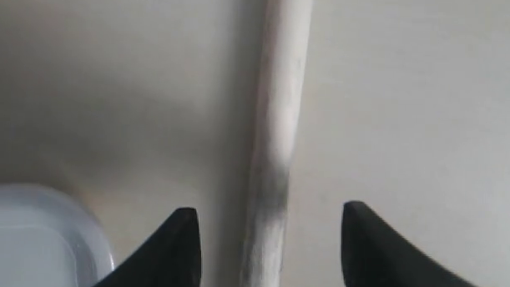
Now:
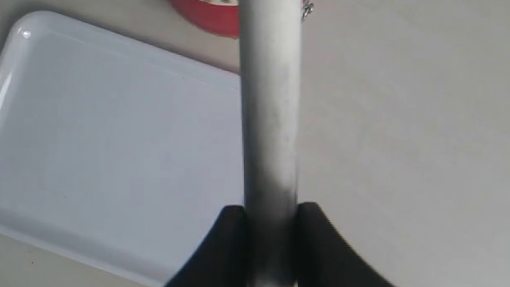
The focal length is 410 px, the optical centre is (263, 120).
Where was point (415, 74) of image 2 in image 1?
[359, 4]
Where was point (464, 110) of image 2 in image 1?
[506, 50]
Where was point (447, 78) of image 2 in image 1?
out of view
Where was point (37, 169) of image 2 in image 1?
out of view
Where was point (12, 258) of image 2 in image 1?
out of view
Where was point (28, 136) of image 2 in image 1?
out of view
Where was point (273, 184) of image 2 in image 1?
moved
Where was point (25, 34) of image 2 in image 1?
out of view
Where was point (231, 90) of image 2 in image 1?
out of view
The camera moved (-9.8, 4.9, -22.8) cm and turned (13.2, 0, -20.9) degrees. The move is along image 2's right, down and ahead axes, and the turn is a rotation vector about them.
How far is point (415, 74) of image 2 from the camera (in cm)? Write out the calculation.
In image 1: (359, 4)
Lens distortion: small
Without the rotation = (359, 4) rotated by (-13.2, 0, 20.9) degrees = (374, 140)
Disparity in y = 140 - 74 = 66 px
Pixels from centre = 140 - 120 = 20 px
Depth = (focal length * move down - pixels from centre * move ahead) / disparity = (410 * 4.9 - 20 * (-22.8)) / 66 = (2009 - (-456)) / 66 = 2465 / 66 = 37.3 cm
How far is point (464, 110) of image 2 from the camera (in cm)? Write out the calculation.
In image 1: (506, 50)
Lens distortion: small
Without the rotation = (506, 50) rotated by (-13.2, 0, 20.9) degrees = (501, 235)
Disparity in y = 235 - 110 = 125 px
Pixels from centre = 235 - 120 = 115 px
Depth = (focal length * move down - pixels from centre * move ahead) / disparity = (410 * 4.9 - 115 * (-22.8)) / 125 = (2009 - (-2622)) / 125 = 4631 / 125 = 37.0 cm
